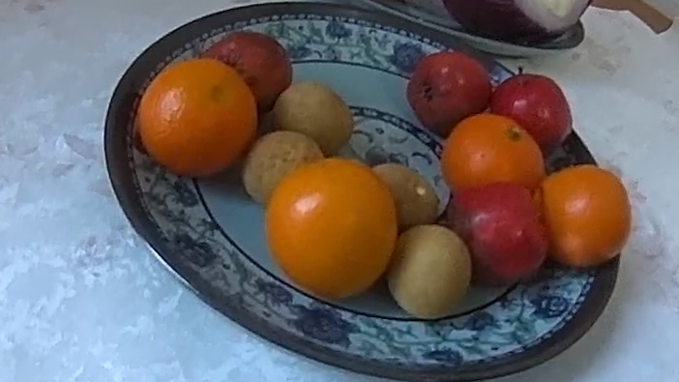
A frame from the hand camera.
Side to side, the width of the round orange fruit at (329, 214) is about 3.3 centimeters.
From the viewpoint of this photo, the large patterned plate at (199, 226) is 16.7 centimeters away.
The distance between the lens and the round orange fruit at (329, 214) is 13.9 centimeters.
